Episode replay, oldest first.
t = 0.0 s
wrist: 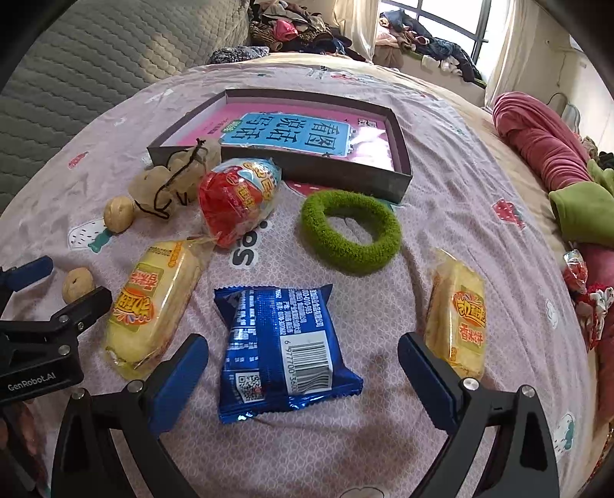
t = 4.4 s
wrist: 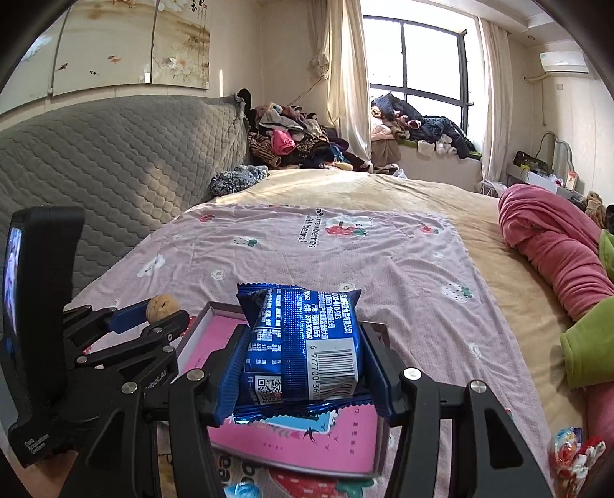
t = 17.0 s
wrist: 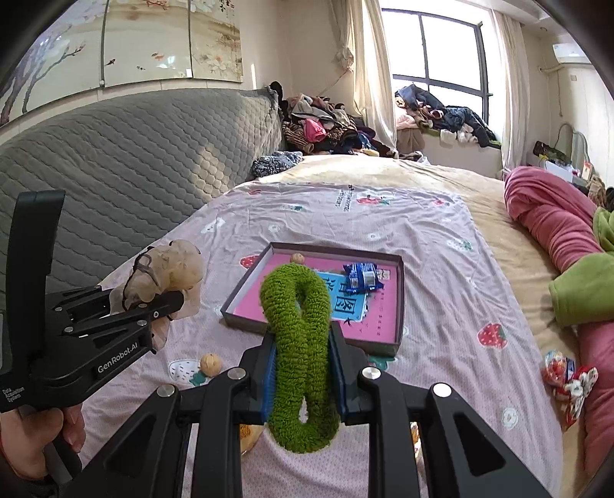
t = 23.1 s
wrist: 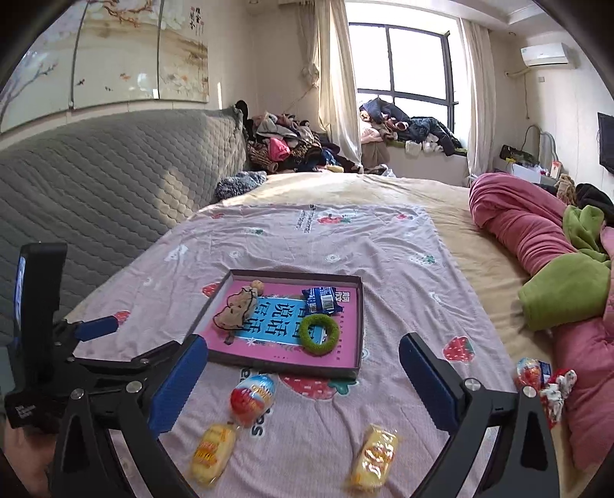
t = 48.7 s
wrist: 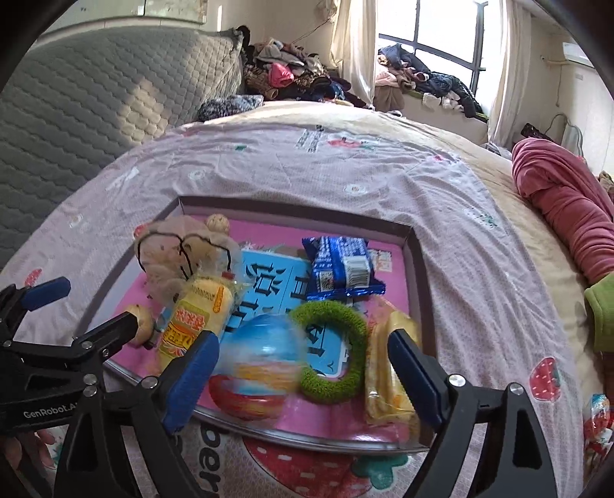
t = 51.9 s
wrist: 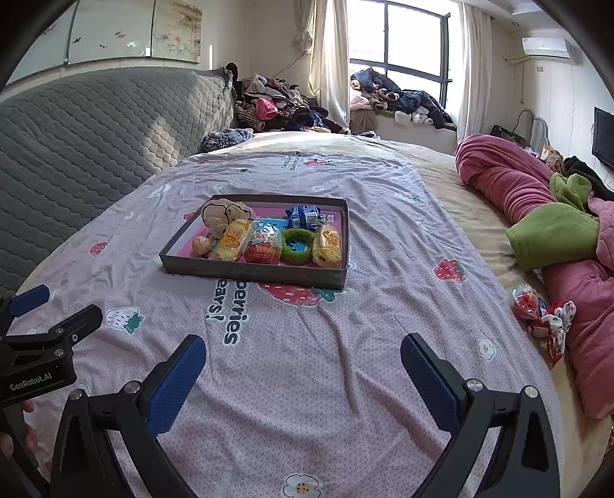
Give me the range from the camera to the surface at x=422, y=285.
12.5 inches
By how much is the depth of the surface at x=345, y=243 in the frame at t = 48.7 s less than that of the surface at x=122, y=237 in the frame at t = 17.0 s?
14.8 inches
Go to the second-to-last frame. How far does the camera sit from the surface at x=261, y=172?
14.4 inches
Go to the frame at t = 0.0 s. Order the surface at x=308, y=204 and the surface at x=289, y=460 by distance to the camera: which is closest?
the surface at x=289, y=460
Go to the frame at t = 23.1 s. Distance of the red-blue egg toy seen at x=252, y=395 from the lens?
10.4 inches
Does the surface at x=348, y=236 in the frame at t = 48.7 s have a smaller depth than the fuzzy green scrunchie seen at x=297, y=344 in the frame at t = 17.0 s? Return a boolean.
false
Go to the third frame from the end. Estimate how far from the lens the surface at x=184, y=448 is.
8.7 inches
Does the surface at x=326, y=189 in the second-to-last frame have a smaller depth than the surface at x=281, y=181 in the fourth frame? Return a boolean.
true
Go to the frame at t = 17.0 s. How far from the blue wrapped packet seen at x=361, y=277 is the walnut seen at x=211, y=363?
11.9 inches
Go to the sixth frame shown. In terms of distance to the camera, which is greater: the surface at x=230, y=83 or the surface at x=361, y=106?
the surface at x=361, y=106
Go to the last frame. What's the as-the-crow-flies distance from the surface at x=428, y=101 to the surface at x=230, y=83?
88.2 inches
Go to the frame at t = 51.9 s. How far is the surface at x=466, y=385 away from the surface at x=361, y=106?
109.4 inches
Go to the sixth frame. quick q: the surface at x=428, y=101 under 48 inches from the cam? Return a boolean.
false
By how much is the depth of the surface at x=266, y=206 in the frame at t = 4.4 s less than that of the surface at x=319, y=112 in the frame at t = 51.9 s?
42.1 inches
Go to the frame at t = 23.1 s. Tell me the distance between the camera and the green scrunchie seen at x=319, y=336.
15.9 inches
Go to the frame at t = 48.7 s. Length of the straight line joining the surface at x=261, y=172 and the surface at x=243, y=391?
13.4 inches
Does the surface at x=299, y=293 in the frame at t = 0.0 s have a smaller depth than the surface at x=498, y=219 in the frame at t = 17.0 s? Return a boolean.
true
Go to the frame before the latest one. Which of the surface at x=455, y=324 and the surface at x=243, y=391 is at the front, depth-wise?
the surface at x=243, y=391
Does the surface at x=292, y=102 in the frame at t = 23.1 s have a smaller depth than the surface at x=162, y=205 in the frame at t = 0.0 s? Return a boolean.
false
